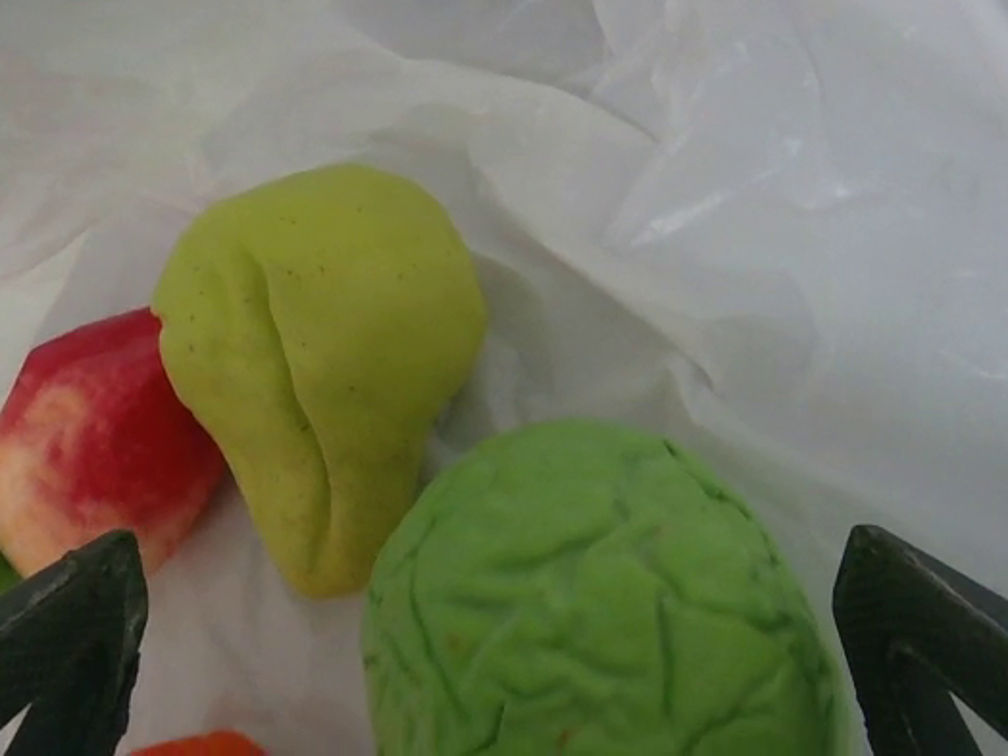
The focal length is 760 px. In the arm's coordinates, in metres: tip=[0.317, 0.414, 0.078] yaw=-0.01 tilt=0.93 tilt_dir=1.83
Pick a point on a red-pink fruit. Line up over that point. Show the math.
Red-pink fruit: pixel (93, 441)
Where the gripper would land: (600, 596)
Gap right in the picture ~ -0.091 m
Gap up in the picture ~ 0.028 m
Picture right, in the arm's axes = (cos(yaw), sin(yaw)) = (cos(-0.01), sin(-0.01)) = (1.000, -0.010)
Picture up, in the arm's axes = (-sin(yaw), cos(yaw)) = (0.010, 1.000)
Move = gap right * picture right + gap up * picture up = -0.091 * (1.000, -0.010) + 0.028 * (0.010, 1.000) = (-0.091, 0.029) m
New position = tip + move = (0.317, 0.414) + (-0.091, 0.029) = (0.226, 0.443) m
Length of the move = sqrt((-0.091)**2 + 0.029**2) = 0.096 m
Lined up before the move (within 0.02 m)? 0.096 >= 0.02, so no
